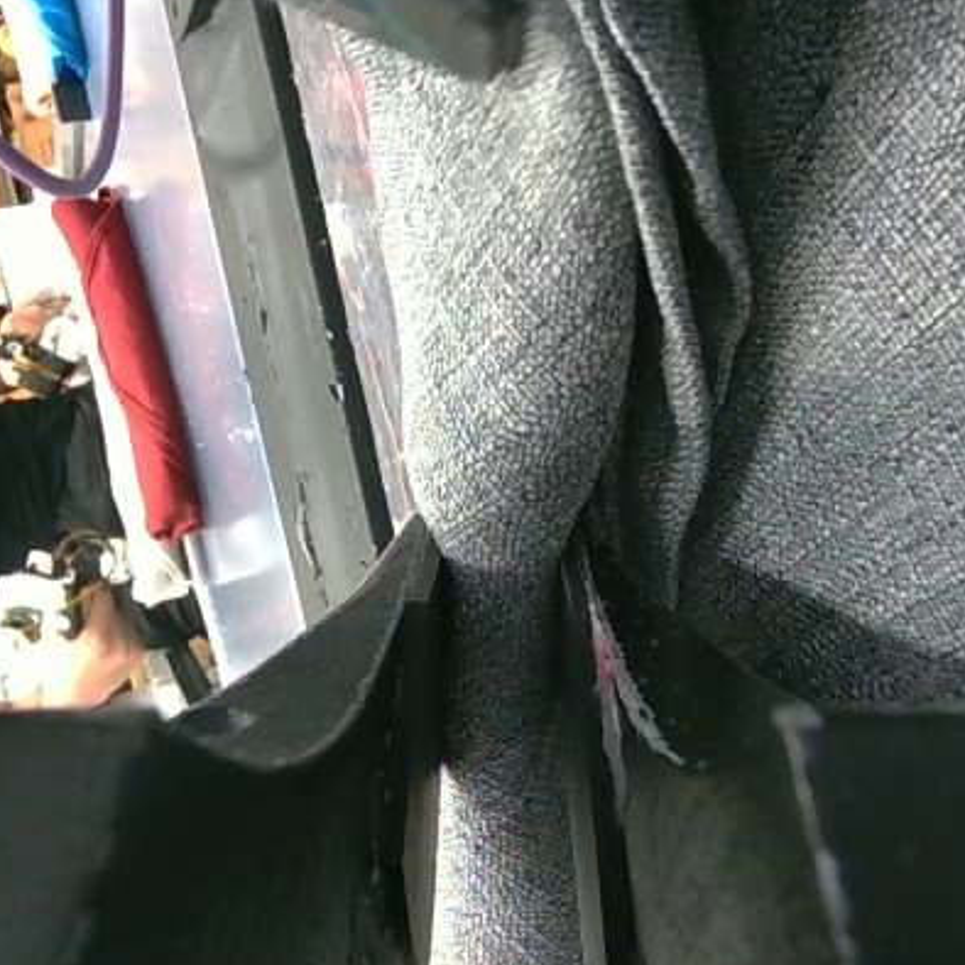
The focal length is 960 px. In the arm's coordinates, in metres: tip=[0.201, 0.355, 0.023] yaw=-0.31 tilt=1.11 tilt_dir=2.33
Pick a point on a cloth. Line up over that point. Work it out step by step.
Cloth: at (856, 258)
Where the gripper would land: (594, 512)
Gap right in the image ≈ 0.047 m
Gap up in the image ≈ 0.054 m
Image right, in the arm's axes = (cos(yaw), sin(yaw)) = (cos(-0.31), sin(-0.31)) = (0.952, -0.305)
Image up, in the arm's axes = (-sin(yaw), cos(yaw)) = (0.305, 0.952)
Move = gap right · image right + gap up · image up = 0.047 · (0.952, -0.305) + 0.054 · (0.305, 0.952) = (0.061, 0.037) m
New position = tip + move = (0.201, 0.355) + (0.061, 0.037) = (0.262, 0.392) m
Length of the move = √(0.061² + 0.037²) = 0.071 m
Lined up before the move (within 0.02 m)? 0.071 ≥ 0.02, so no
